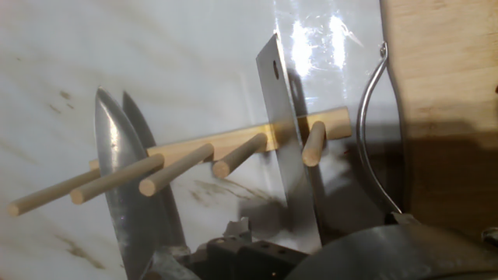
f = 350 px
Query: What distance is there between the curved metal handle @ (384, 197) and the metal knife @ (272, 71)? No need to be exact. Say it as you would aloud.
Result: Thirteen centimetres
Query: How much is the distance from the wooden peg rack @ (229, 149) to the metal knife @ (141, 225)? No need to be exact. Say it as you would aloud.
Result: Nine centimetres
